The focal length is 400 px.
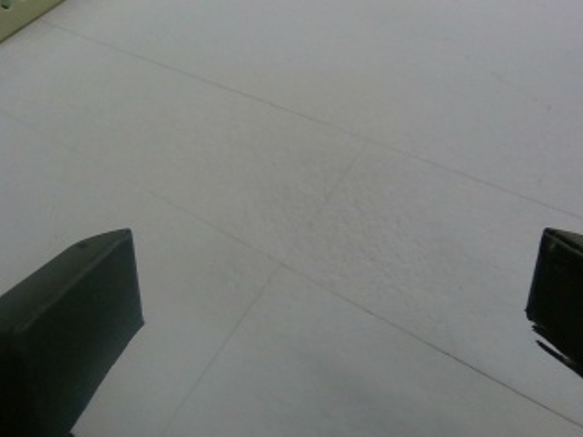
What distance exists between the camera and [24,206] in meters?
0.237

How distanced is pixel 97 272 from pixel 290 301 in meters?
0.120

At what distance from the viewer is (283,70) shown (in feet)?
0.908

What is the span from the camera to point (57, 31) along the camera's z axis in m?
0.340

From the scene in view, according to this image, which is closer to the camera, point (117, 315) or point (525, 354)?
point (117, 315)

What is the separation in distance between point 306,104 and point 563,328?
0.672ft

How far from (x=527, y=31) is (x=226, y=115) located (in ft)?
0.699

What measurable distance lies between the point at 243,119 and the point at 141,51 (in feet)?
0.401

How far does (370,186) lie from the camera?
21.5 cm

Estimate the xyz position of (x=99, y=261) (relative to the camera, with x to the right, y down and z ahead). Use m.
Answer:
(-0.037, 0.008, 0.076)

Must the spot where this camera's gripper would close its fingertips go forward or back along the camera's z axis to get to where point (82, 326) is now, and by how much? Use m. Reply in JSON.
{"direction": "back", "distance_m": 0.042}

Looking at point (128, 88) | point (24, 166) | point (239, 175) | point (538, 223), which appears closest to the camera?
point (538, 223)

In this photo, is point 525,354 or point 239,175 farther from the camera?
point 239,175

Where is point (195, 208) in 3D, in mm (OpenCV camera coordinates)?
(-53, -6, 221)

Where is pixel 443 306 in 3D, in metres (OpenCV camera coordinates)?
(0.068, 0.039, 0.175)

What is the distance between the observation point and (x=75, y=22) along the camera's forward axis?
13.59 inches

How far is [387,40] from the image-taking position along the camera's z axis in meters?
0.281

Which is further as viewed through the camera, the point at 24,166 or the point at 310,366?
the point at 24,166

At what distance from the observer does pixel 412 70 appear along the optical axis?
0.262m

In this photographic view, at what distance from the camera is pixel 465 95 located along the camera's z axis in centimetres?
24.3

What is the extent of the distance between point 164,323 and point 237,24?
0.793 feet

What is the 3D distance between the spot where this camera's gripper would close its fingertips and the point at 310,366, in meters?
0.080

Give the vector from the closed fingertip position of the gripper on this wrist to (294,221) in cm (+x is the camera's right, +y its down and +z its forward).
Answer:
(-0.9, -0.5, 9.7)

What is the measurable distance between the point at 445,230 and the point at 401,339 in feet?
0.198

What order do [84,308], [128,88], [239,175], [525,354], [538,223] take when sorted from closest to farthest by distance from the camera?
[84,308]
[525,354]
[538,223]
[239,175]
[128,88]

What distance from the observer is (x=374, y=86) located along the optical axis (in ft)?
0.845

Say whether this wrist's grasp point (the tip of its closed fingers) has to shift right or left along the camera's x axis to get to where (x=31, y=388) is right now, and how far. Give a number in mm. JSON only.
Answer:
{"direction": "left", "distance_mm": 48}
